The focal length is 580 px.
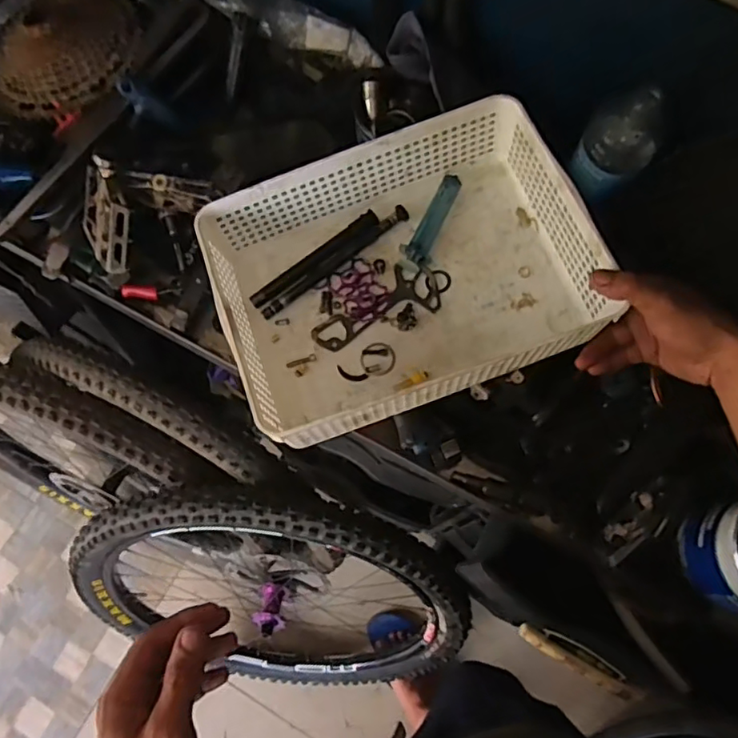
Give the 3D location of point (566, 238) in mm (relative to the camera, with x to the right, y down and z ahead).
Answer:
(185, -122, 544)

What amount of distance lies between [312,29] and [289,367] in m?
0.405

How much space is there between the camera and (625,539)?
0.486 m

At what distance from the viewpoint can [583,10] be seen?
0.538 m

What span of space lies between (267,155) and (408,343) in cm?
28.1

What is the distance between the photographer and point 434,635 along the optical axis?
1.017m

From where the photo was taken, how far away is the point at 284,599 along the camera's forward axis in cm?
108.0

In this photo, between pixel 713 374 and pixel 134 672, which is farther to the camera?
pixel 713 374

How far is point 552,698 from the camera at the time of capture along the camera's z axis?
3.883ft

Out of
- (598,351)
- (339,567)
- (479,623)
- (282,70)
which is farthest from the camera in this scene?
(479,623)

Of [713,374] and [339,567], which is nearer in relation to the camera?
[713,374]

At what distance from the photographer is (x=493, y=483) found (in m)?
0.564

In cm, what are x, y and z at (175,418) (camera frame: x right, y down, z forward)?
(-26.2, 6.7, 78.1)

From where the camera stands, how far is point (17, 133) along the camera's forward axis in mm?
645

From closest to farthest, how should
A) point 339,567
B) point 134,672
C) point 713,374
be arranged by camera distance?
point 134,672
point 713,374
point 339,567

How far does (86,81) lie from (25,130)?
0.090 m

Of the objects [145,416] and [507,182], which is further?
[145,416]

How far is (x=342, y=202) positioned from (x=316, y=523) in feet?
1.406

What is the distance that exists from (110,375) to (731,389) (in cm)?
72.6

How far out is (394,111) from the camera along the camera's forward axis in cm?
61.7

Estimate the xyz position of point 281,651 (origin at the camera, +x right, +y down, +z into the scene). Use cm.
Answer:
(-18.7, 60.2, 122.7)

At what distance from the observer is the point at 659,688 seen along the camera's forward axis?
60.5cm

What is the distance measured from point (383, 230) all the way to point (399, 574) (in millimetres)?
512
